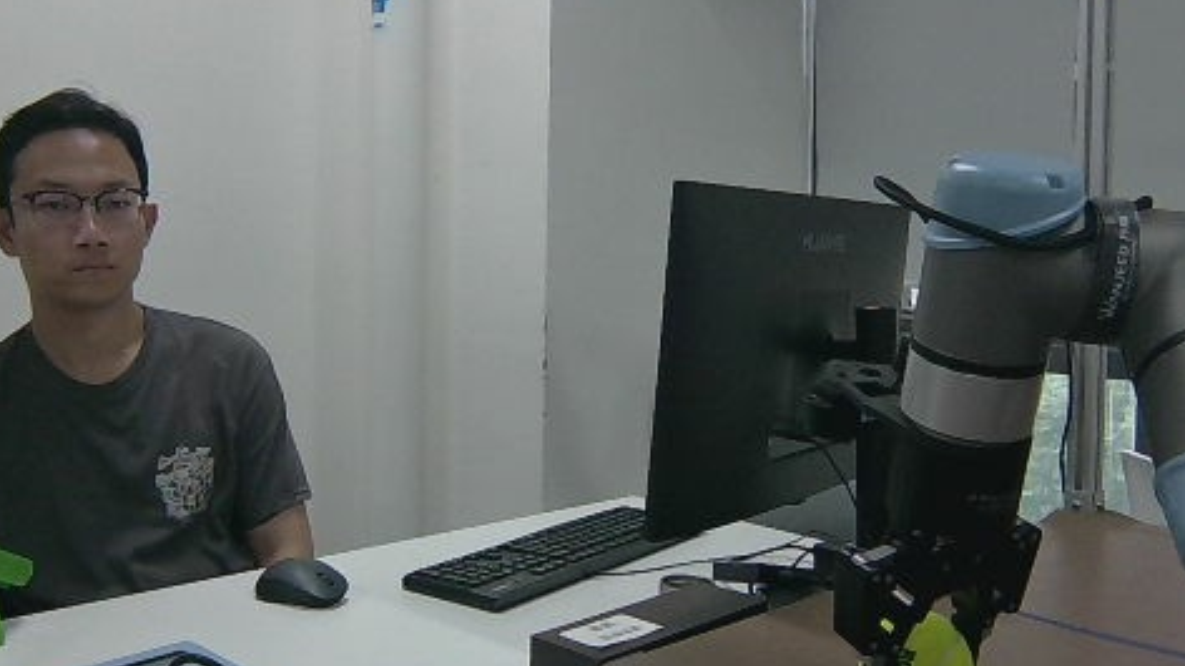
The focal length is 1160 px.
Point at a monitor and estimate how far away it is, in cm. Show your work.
Location: (784, 282)
Endpoints: (764, 511), (791, 195)
Apparent size = √((791 - 764)² + (511 - 195)²) = 317 px
Actual size ≈ 31.3 cm
Depth = focal length × actual size / apparent size = 1160 × 31.3 / 317 = 114.5 cm
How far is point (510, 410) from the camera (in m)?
2.43
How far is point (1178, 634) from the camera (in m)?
0.89
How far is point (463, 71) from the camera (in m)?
2.49
